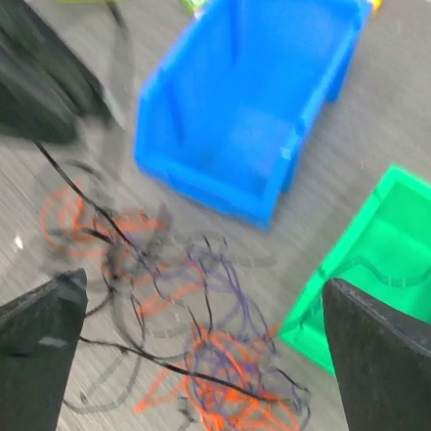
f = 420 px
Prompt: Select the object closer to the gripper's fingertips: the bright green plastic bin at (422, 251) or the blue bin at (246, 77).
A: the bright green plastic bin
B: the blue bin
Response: A: the bright green plastic bin

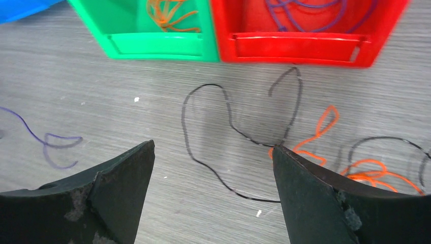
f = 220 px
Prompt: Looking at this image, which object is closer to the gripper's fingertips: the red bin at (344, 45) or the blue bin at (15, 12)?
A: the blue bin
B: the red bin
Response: B: the red bin

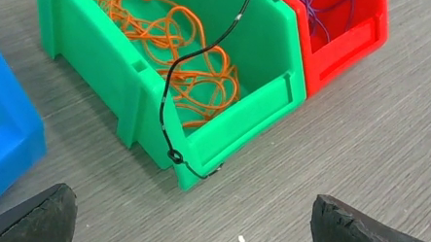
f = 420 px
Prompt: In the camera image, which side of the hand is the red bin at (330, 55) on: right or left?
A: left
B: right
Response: B: right

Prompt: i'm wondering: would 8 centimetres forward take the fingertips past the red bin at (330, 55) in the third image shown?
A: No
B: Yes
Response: A: No

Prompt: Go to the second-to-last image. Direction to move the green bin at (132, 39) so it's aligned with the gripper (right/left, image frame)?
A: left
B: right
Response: B: right

